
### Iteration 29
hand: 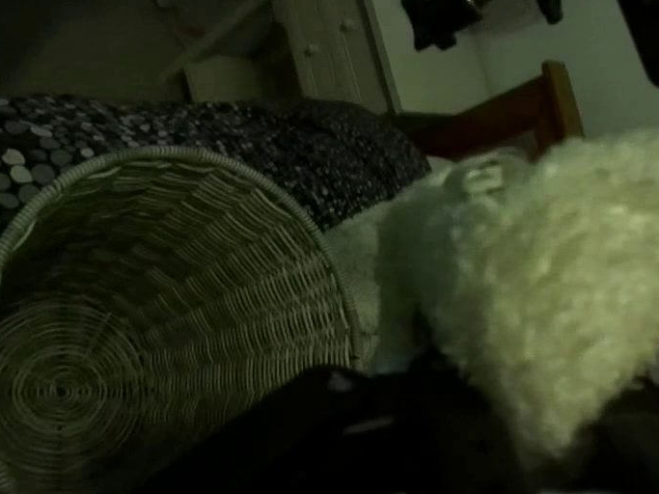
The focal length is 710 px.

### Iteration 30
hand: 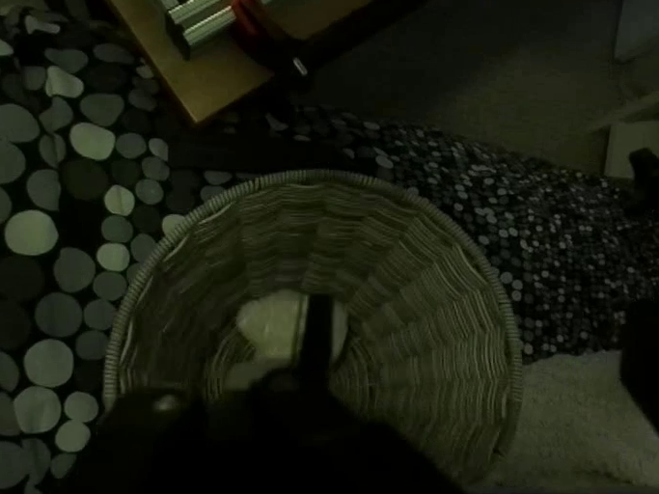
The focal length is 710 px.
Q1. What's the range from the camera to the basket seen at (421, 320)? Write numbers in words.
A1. sixty-one centimetres

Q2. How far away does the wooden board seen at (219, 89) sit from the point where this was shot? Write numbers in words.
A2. seventy-three centimetres

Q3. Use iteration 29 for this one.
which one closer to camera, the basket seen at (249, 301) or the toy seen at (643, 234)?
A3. the toy

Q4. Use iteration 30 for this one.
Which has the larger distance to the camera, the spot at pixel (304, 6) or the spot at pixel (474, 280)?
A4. the spot at pixel (304, 6)

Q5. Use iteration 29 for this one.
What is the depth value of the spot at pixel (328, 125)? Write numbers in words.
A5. one hundred eight centimetres

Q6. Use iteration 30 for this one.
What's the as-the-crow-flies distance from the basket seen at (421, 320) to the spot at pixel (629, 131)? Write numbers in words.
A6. one hundred twenty-one centimetres

